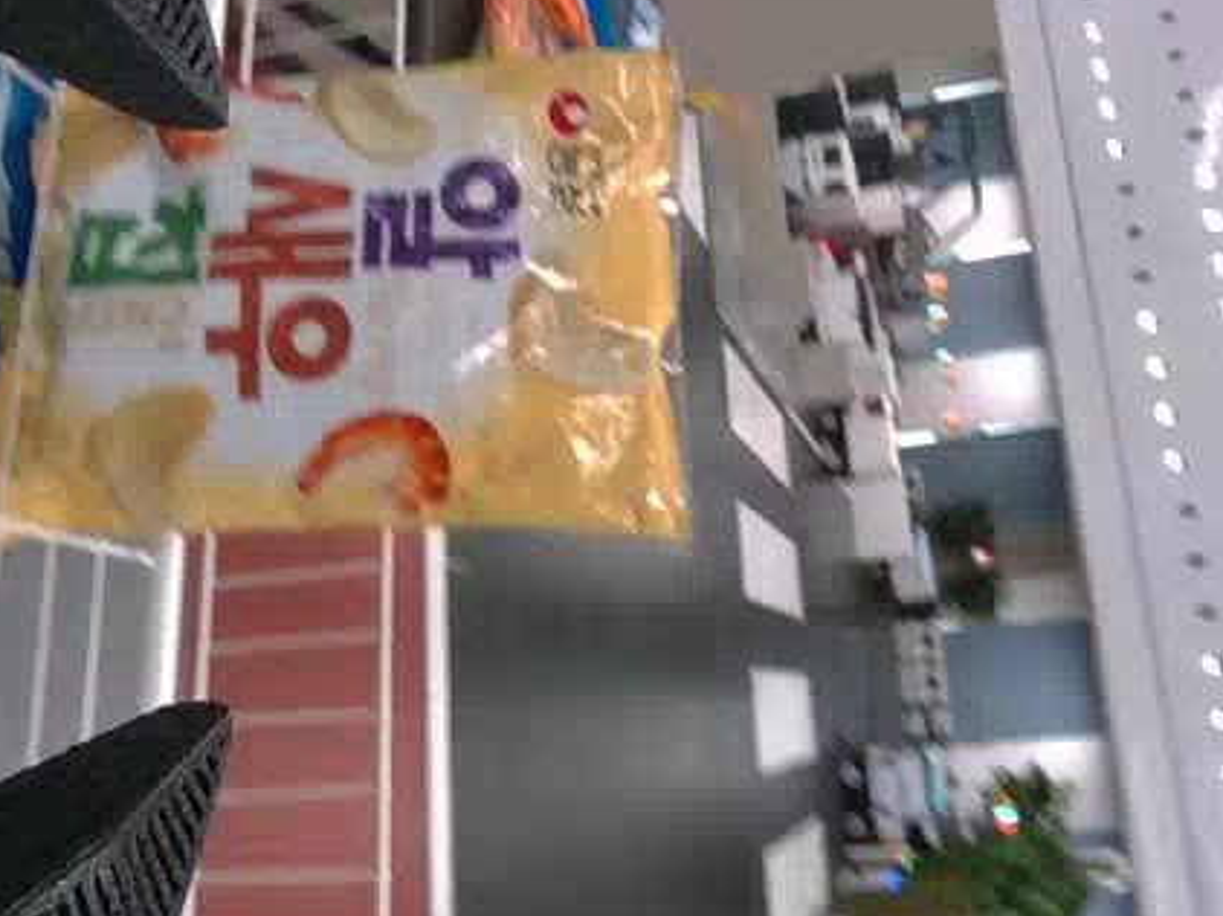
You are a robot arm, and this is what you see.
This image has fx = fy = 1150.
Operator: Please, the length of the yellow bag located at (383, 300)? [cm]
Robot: 22.0cm or so.
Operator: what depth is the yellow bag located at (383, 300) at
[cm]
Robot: The depth is 37.3cm.
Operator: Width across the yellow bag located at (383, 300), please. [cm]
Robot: It measures about 15.6cm.
